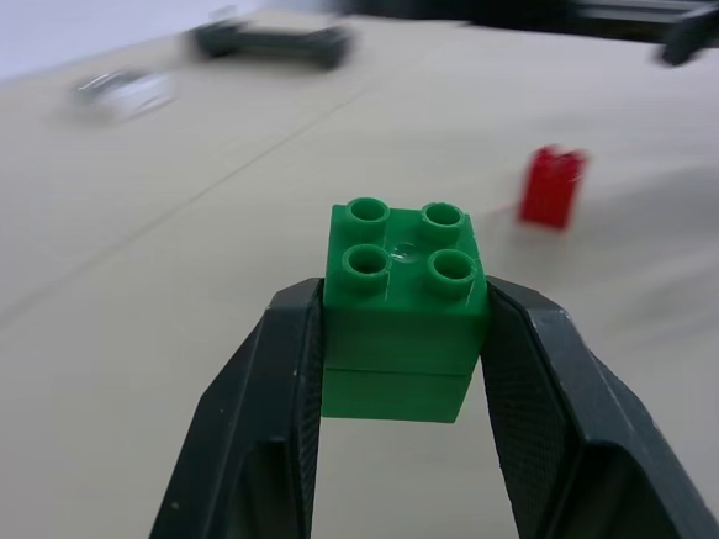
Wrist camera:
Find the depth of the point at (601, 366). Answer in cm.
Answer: 6.6
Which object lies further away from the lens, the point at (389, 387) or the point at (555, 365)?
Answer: point at (389, 387)
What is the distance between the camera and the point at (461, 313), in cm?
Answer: 8.8
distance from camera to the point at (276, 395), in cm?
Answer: 6.4
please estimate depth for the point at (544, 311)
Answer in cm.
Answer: 7.6
